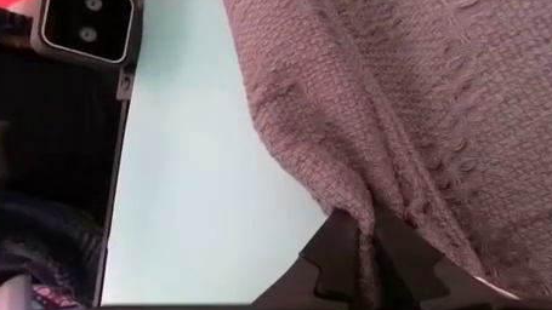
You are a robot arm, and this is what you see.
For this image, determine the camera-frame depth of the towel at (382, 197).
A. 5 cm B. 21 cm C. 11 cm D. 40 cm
C. 11 cm

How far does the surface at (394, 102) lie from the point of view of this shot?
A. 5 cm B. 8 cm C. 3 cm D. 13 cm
D. 13 cm

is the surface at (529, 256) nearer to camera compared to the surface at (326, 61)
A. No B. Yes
B. Yes

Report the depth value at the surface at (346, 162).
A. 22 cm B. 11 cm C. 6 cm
B. 11 cm

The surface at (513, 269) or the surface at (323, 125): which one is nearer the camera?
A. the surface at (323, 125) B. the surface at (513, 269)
B. the surface at (513, 269)

